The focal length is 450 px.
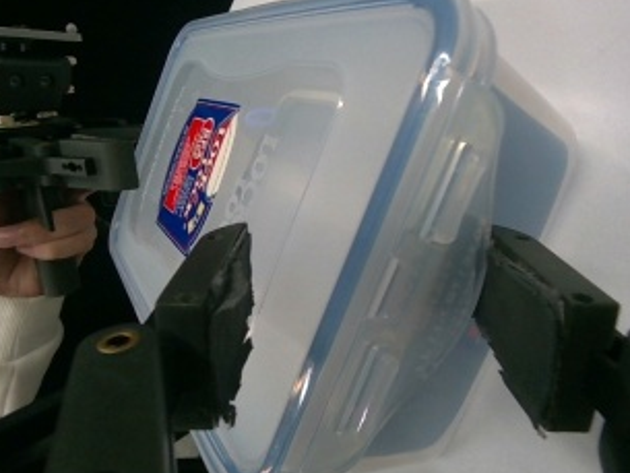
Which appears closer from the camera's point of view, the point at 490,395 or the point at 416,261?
the point at 416,261

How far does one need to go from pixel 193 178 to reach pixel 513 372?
12.9 centimetres

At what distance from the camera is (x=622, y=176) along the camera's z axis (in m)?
0.119

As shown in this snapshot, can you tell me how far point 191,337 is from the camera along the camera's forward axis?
0.242ft

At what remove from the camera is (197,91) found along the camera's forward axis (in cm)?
18.5

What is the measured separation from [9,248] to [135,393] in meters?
0.274

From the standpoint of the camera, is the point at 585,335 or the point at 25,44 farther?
the point at 25,44

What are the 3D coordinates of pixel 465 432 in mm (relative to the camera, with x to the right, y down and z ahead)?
(46, 59, 134)

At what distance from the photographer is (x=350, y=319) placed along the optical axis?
0.089 meters

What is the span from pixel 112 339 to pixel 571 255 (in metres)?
0.117

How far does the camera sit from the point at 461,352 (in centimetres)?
12.6

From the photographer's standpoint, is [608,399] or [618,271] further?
[618,271]

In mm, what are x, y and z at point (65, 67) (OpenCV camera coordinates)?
(-154, -105, 277)

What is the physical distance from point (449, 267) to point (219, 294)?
41mm

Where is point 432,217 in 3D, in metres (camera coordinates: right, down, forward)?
(0.019, -0.003, 0.072)

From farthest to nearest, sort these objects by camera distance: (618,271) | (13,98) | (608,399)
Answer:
(13,98) → (618,271) → (608,399)

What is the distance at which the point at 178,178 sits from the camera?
7.03 inches

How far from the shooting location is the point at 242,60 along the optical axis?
160 millimetres

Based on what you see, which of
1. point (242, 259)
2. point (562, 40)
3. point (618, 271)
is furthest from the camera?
point (562, 40)

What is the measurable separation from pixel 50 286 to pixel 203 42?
188 mm

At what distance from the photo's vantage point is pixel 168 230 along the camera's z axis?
17.4 centimetres

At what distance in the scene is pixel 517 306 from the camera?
0.076 m

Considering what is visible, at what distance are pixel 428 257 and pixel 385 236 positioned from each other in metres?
0.011
